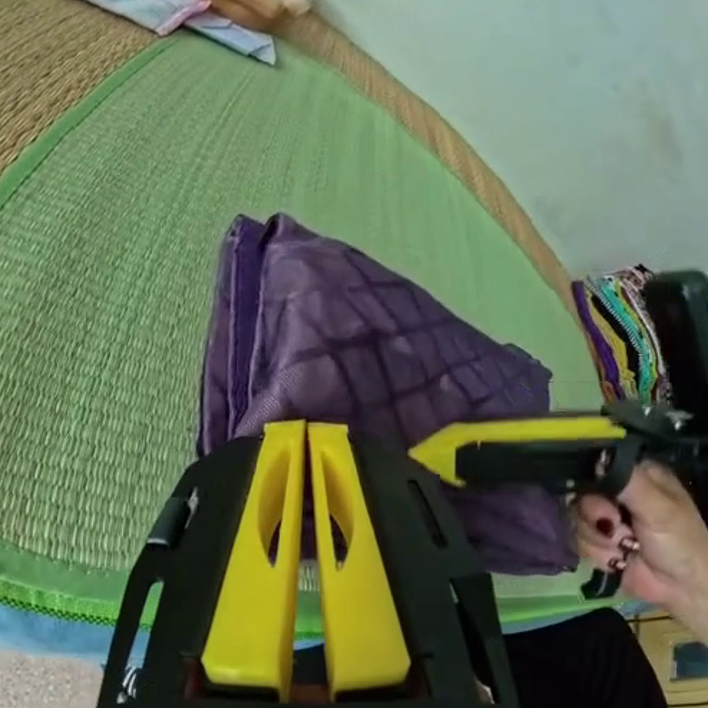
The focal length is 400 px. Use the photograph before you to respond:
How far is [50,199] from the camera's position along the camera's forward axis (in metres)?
0.176

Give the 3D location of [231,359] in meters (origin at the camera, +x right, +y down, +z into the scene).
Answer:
(-0.061, 0.001, 0.197)

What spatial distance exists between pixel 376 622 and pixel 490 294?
53.5 cm

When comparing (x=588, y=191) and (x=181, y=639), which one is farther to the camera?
(x=588, y=191)

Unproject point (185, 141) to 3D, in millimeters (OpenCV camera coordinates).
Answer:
(-119, -165, 270)

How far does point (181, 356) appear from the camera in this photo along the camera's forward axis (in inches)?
7.59

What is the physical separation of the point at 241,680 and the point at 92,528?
0.115m

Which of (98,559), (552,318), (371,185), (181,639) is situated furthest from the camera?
(552,318)

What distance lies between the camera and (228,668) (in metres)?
0.050

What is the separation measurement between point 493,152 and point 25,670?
4.452 ft

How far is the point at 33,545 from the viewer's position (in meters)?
0.108

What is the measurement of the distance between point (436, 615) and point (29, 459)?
0.508 ft

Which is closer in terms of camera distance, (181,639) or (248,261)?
(181,639)

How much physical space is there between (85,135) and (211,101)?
0.460 feet

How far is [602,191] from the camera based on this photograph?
92.5 centimetres

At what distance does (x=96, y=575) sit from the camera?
0.387 ft

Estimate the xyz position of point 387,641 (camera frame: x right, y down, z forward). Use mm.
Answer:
(7, 49, 58)

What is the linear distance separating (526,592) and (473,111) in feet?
2.993

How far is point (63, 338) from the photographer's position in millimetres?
154

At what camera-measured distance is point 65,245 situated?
0.171 meters

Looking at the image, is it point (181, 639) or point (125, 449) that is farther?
point (125, 449)

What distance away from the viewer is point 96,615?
111 mm

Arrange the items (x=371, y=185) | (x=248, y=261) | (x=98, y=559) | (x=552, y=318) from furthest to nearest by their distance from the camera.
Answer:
(x=552, y=318) → (x=371, y=185) → (x=248, y=261) → (x=98, y=559)
